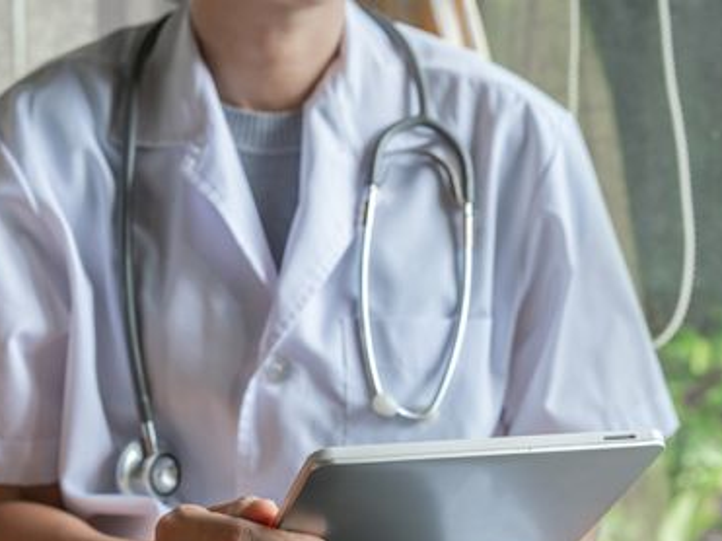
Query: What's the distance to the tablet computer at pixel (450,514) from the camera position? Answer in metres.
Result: 1.539 m
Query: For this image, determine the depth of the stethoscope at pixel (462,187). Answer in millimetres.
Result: 1823 mm
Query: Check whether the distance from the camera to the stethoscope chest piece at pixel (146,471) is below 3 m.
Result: Yes
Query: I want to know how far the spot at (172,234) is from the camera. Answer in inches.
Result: 71.7 in
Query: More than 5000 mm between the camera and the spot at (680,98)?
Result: No
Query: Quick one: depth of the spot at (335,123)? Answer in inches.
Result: 72.1 in
